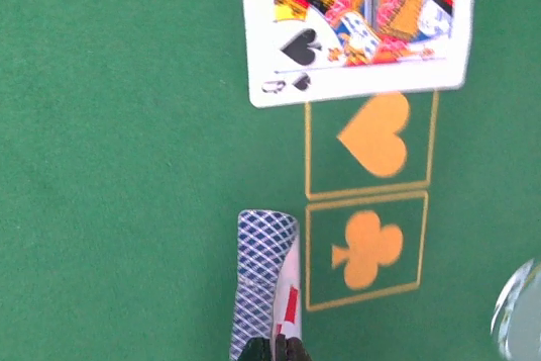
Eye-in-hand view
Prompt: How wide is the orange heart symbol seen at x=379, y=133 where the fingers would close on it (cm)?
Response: 2.8 centimetres

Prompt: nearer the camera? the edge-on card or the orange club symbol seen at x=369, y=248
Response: the edge-on card

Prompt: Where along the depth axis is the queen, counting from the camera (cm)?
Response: 13.0 centimetres

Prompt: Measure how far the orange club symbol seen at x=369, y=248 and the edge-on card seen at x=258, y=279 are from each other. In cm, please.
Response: 5.0 centimetres

